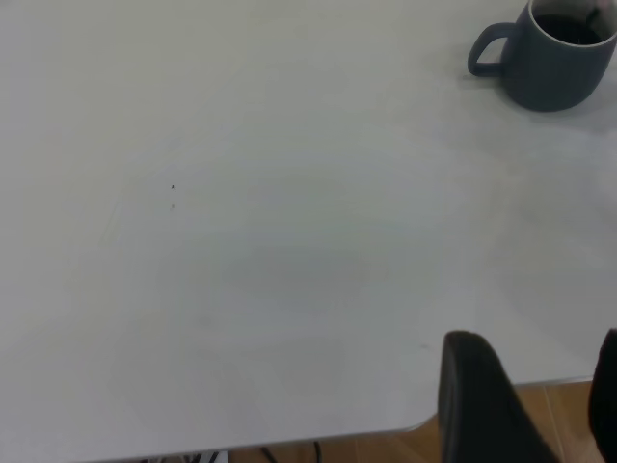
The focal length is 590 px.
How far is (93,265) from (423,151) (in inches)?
12.37

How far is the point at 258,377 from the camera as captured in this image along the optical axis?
1.541ft

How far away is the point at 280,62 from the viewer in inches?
23.83

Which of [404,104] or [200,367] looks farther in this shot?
[404,104]

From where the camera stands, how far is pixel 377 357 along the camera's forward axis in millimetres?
474

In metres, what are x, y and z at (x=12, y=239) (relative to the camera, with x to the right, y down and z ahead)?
(-0.268, 0.001, 0.527)

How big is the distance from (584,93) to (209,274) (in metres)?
0.38

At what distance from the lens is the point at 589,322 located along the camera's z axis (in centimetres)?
48.1

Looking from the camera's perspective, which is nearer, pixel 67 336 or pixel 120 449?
pixel 120 449

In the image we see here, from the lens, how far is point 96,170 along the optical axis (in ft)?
1.82

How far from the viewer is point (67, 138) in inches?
22.51

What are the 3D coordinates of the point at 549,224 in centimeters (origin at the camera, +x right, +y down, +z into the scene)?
(20.4, -1.3, 52.0)

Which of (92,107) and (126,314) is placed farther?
(92,107)

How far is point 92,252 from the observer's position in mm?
520

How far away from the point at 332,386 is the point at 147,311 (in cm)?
16.6

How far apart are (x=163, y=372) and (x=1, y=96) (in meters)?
0.34

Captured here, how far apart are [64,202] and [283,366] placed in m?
0.25

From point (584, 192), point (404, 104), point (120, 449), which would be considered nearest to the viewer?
point (120, 449)

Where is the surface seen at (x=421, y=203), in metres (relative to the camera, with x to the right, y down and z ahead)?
(0.096, -0.032, 0.533)

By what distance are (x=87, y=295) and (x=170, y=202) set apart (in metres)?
0.11

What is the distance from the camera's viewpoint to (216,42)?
618 millimetres

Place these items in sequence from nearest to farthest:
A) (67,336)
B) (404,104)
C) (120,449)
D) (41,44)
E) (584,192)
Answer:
(120,449), (67,336), (584,192), (404,104), (41,44)

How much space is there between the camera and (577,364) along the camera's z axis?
468mm
